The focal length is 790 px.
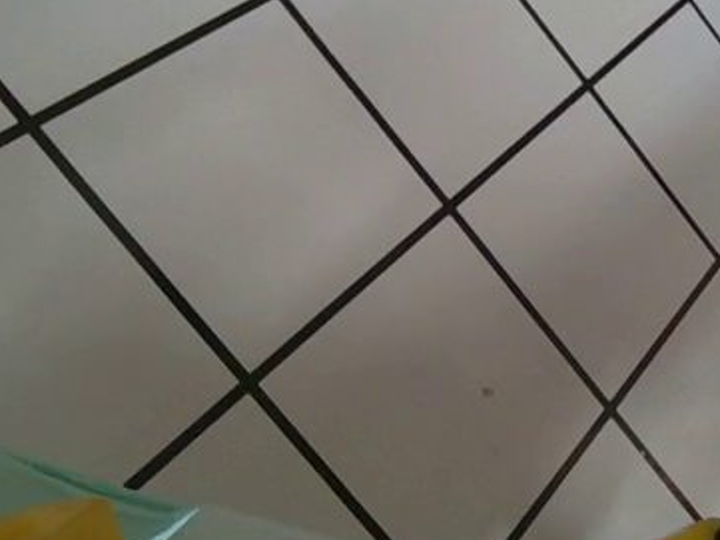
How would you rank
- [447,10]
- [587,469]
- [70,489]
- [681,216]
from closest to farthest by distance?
[70,489]
[587,469]
[447,10]
[681,216]

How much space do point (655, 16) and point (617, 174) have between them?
0.096 metres

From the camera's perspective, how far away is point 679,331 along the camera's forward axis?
1.060 ft

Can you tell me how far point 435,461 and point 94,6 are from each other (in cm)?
18.4

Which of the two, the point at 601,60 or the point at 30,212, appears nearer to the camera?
the point at 30,212

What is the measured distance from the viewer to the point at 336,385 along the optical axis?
0.258 metres

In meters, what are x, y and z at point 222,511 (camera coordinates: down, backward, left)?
(0.069, -0.232, 0.039)

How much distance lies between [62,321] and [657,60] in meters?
0.284

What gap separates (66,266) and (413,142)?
0.128m

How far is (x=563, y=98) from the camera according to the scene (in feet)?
1.085

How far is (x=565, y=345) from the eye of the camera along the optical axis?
11.72 inches

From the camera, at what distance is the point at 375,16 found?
0.302m

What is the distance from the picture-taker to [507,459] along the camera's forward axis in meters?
0.275

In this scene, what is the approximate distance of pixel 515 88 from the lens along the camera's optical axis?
1.054 ft

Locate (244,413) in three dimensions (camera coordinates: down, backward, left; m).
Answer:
(0.043, -0.244, 0.034)

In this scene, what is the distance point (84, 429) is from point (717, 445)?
242 millimetres

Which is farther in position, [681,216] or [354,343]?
[681,216]

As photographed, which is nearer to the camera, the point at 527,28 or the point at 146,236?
the point at 146,236

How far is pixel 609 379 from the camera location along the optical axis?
302 mm

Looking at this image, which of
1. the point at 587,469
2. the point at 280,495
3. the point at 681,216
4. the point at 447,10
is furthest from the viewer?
the point at 681,216

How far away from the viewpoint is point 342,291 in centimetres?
26.7

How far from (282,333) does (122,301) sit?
0.049m

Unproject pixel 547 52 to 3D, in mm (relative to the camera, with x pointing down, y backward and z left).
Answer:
(-94, -333, -81)
